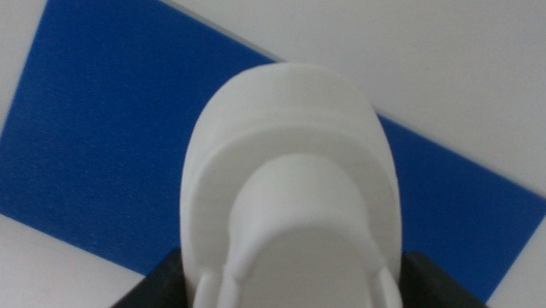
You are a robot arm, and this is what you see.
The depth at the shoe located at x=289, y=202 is 93 millimetres.
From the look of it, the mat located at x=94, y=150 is 181 millimetres from the camera.
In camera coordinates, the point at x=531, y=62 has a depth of 178 millimetres.
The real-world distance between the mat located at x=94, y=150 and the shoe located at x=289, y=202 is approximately 115 millimetres.
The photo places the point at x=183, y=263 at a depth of 104 millimetres.
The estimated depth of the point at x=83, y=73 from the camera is 174 millimetres.
